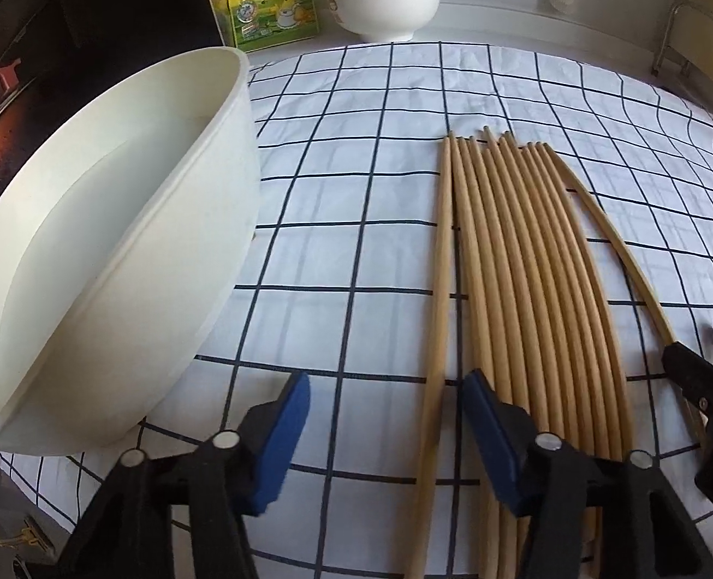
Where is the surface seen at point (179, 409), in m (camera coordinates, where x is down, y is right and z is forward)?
(0.053, -0.081, 0.129)

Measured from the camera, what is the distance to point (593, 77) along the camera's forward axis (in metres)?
0.212

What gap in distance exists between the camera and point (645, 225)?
0.478ft

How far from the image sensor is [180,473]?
0.066 metres

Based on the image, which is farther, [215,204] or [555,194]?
[555,194]

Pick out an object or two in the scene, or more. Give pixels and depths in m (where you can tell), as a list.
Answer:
- yellow pouch (271, 3)
- dark pot (7, 139)
- large white basin (115, 254): 0.071 m
- checked cloth (344, 254): 0.159 m

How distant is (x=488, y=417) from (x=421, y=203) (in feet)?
0.386

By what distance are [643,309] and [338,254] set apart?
0.157 m

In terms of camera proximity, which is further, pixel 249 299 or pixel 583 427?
pixel 249 299

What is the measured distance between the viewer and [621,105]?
21.1 centimetres

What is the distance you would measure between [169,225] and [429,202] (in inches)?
4.98

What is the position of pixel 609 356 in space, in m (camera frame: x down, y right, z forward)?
(0.029, 0.109, 0.112)

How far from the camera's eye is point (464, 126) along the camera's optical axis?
20.3 cm

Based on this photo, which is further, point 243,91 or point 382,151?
point 382,151

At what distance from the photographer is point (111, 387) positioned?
8.6 centimetres

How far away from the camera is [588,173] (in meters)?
0.172

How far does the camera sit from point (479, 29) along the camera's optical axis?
343 mm

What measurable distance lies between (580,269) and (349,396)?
4.76 inches
